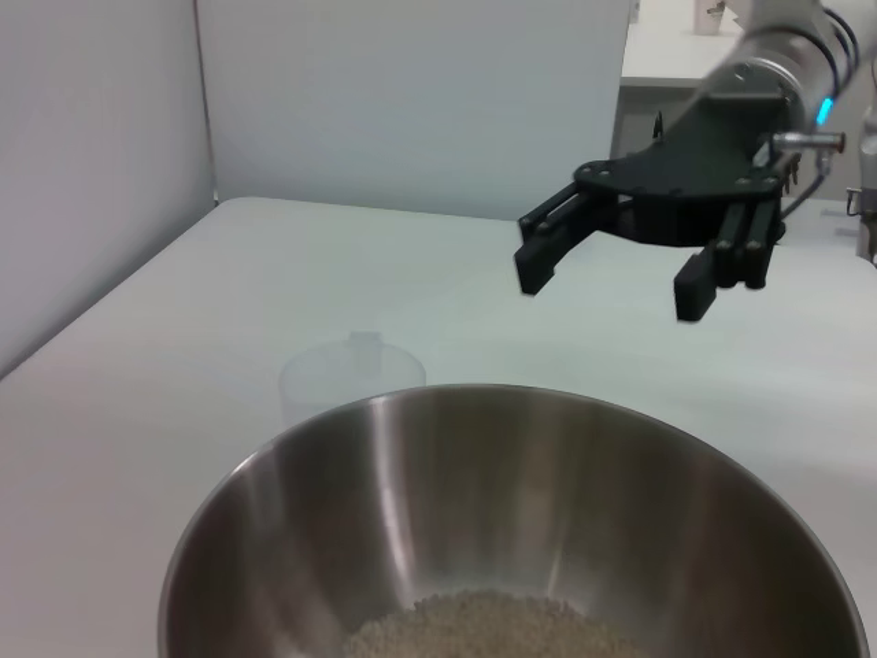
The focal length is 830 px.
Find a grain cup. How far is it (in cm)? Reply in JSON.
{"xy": [354, 379], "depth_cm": 54.2}
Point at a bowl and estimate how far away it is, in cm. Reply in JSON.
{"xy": [520, 528], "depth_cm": 37.8}
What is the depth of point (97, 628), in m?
0.36
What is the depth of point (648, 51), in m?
1.71
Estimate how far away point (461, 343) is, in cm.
58.5
